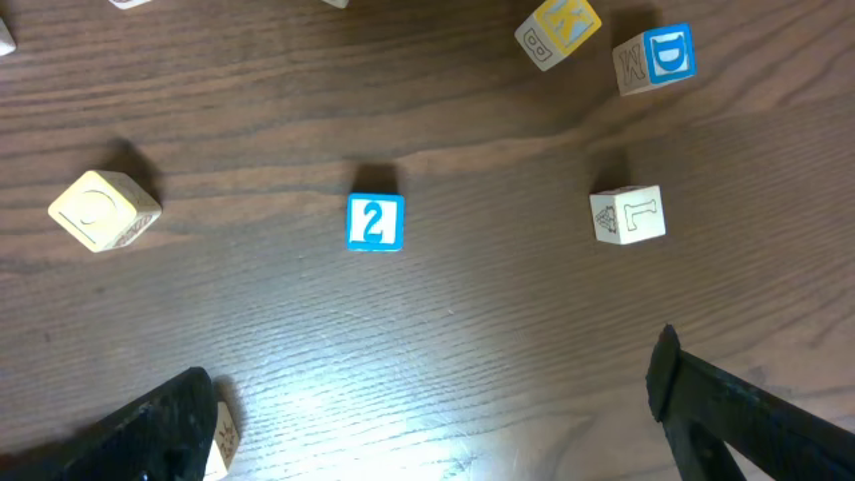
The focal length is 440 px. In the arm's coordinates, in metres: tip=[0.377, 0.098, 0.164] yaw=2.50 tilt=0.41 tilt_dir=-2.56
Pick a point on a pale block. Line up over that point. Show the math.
Pale block: pixel (104, 209)
Spot straight below the gripper: (382, 283)
Error right in the picture ≈ -0.137 m
Error up in the picture ≈ 0.044 m
Picture right, in the arm's axes = (cos(yaw), sin(yaw)) = (cos(2.50), sin(2.50)) = (-0.801, 0.598)
Picture up, in the arm's axes = (-sin(yaw), cos(yaw)) = (-0.598, -0.801)
Move = error right · picture right + error up · picture up = -0.137 · (-0.801, 0.598) + 0.044 · (-0.598, -0.801) = (0.083, -0.117) m
Goal = tip + move = (0.377, 0.098) + (0.083, -0.117) = (0.460, -0.019) m
Length of the move = √(0.083² + (-0.117)²) = 0.143 m
Lined up already (within 0.02 m)? 0.143 ≥ 0.02, so no
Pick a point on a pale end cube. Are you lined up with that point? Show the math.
Pale end cube: pixel (227, 440)
Spot straight below the gripper: (382, 283)
Error right in the picture ≈ -0.088 m
Error up in the picture ≈ -0.086 m
Picture right, in the arm's axes = (cos(yaw), sin(yaw)) = (cos(2.50), sin(2.50)) = (-0.801, 0.598)
Picture up, in the arm's axes = (-sin(yaw), cos(yaw)) = (-0.598, -0.801)
Move = error right · picture right + error up · picture up = -0.088 · (-0.801, 0.598) + (-0.086) · (-0.598, -0.801) = (0.122, 0.016) m
Goal = tip + move = (0.377, 0.098) + (0.122, 0.016) = (0.499, 0.114) m
Length of the move = √(0.122² + 0.016²) = 0.123 m
Lined up (within 0.02 m)? 0.123 ≥ 0.02, so no
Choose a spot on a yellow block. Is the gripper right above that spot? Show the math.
Yellow block: pixel (568, 34)
Spot straight below the gripper: (382, 283)
Error right in the picture ≈ 0.100 m
Error up in the picture ≈ 0.142 m
Picture right, in the arm's axes = (cos(yaw), sin(yaw)) = (cos(2.50), sin(2.50)) = (-0.801, 0.598)
Picture up, in the arm's axes = (-sin(yaw), cos(yaw)) = (-0.598, -0.801)
Move = error right · picture right + error up · picture up = 0.100 · (-0.801, 0.598) + 0.142 · (-0.598, -0.801) = (-0.165, -0.054) m
Goal = tip + move = (0.377, 0.098) + (-0.165, -0.054) = (0.212, 0.044) m
Length of the move = √((-0.165)² + (-0.054)²) = 0.174 m
Lined up (within 0.02 m)? 0.174 ≥ 0.02, so no
